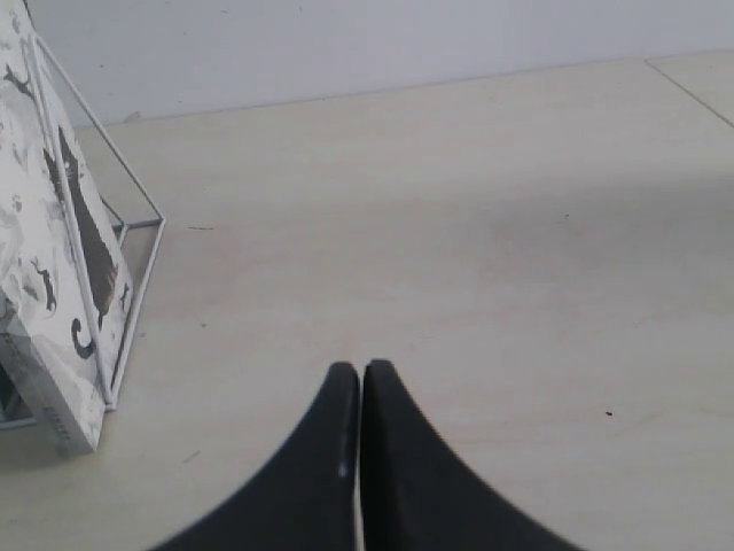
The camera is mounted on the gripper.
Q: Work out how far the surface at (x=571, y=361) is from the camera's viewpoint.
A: 13in.
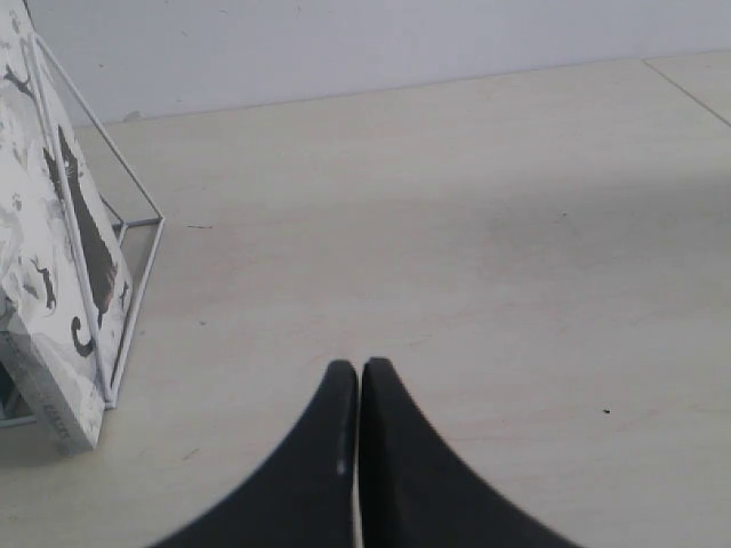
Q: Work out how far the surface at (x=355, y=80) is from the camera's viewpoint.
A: 26in.
